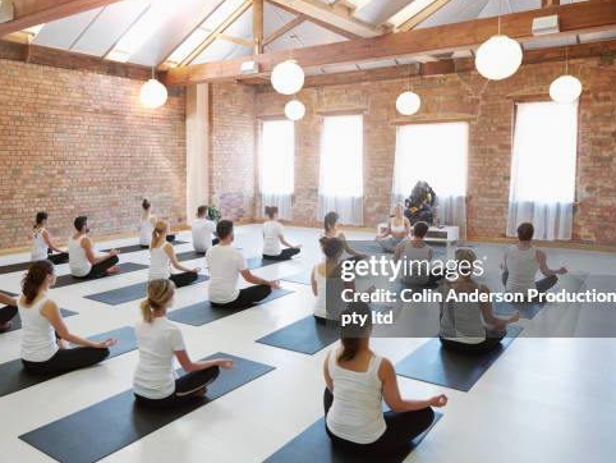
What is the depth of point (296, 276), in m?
5.906
